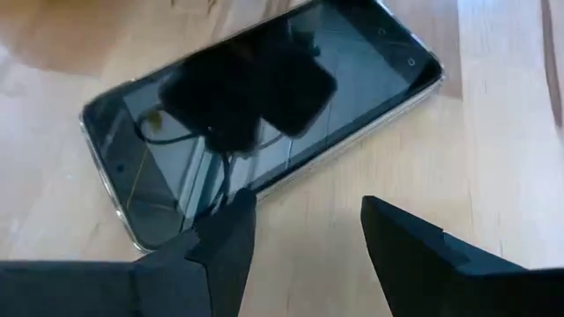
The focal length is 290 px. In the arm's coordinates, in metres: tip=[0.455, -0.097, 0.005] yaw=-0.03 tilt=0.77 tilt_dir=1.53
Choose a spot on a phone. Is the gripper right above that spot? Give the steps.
Phone: pixel (163, 179)
Going straight down, the gripper lands at: (309, 216)
Error right in the image: about -0.059 m
Error up in the image: about 0.013 m
Image right, in the arm's axes = (cos(yaw), sin(yaw)) = (cos(-0.03), sin(-0.03)) = (1.000, -0.030)
Image up, in the arm's axes = (-sin(yaw), cos(yaw)) = (0.030, 1.000)
Move = error right * image right + error up * image up = -0.059 * (1.000, -0.030) + 0.013 * (0.030, 1.000) = (-0.059, 0.015) m
Goal = tip + move = (0.455, -0.097) + (-0.059, 0.015) = (0.396, -0.082) m
Length of the move = sqrt((-0.059)^2 + 0.015^2) = 0.061 m
Lined up (within 0.02 m)? 0.061 >= 0.02, so no
